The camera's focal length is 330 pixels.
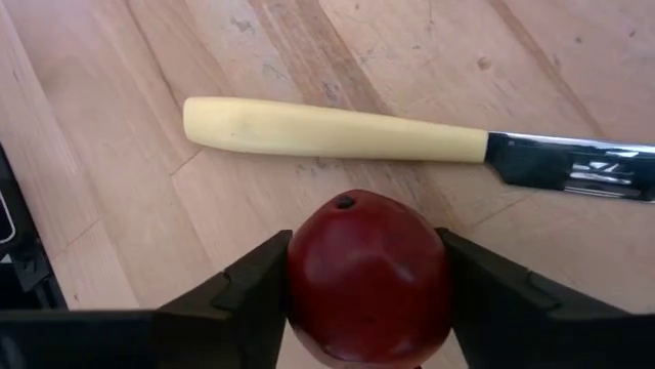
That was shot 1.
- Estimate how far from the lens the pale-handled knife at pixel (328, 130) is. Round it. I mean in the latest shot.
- 11 centimeters.
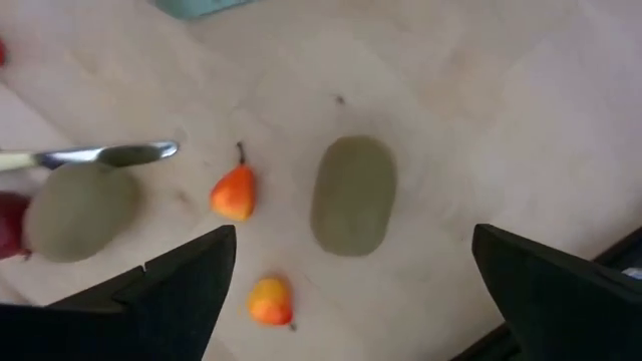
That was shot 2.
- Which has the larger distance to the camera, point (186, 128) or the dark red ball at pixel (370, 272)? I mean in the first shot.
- Point (186, 128).
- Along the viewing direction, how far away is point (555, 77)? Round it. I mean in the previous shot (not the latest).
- 10 centimeters.
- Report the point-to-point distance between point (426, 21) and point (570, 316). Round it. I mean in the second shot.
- 17 centimeters.
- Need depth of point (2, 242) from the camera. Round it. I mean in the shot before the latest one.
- 16 centimeters.
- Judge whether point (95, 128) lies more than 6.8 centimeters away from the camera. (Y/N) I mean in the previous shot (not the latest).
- Y.
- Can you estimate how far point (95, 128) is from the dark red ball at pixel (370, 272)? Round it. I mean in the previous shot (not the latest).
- 16 centimeters.
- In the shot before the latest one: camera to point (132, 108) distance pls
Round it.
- 15 centimeters.
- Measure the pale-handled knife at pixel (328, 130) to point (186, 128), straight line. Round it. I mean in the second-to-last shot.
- 6 centimeters.
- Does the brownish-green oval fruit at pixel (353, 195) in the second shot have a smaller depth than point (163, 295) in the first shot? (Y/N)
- N.
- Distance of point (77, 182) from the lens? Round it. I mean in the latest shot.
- 20 centimeters.
